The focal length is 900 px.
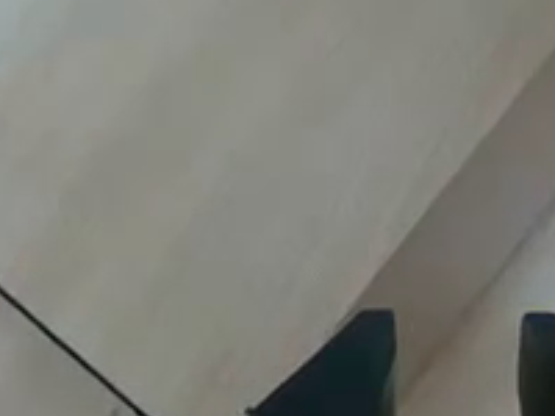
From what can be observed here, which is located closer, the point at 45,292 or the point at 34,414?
the point at 45,292

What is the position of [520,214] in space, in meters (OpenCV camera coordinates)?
(0.089, 0.003, 0.320)

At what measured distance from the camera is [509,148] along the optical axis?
0.323 metres

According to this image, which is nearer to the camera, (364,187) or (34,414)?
(364,187)

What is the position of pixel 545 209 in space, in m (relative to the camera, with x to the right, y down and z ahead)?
(0.098, 0.001, 0.319)

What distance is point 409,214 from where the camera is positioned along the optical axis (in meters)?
0.281

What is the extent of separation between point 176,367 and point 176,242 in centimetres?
3.9

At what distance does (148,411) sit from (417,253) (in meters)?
0.109

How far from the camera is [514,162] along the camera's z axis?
0.322 metres

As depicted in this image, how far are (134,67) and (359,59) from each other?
0.244 feet

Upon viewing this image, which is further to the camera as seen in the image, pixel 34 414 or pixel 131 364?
pixel 34 414

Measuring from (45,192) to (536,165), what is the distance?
0.171 metres

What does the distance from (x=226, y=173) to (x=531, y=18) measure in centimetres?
11.1

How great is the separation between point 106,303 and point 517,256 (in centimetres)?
14.3

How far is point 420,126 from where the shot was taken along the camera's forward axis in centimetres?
28.4

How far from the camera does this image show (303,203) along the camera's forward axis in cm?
28.8

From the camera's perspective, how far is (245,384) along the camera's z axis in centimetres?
28.3

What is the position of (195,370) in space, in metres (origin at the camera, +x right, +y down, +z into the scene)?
(-0.025, 0.051, 0.286)

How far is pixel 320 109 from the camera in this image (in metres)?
0.291

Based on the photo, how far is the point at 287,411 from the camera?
78mm

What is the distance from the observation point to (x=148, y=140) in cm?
29.9
